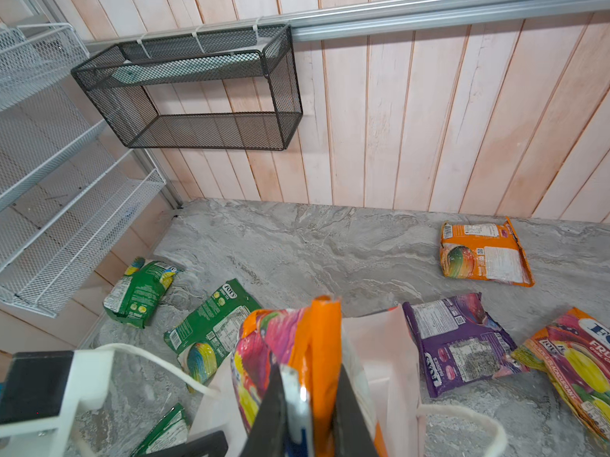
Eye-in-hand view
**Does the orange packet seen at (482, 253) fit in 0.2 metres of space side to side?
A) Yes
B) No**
A

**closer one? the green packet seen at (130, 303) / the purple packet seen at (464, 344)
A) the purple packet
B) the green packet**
A

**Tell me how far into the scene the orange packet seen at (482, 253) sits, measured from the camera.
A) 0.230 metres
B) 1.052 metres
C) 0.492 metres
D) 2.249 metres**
C

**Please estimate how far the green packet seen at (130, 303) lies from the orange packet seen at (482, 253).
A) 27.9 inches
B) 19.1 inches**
A

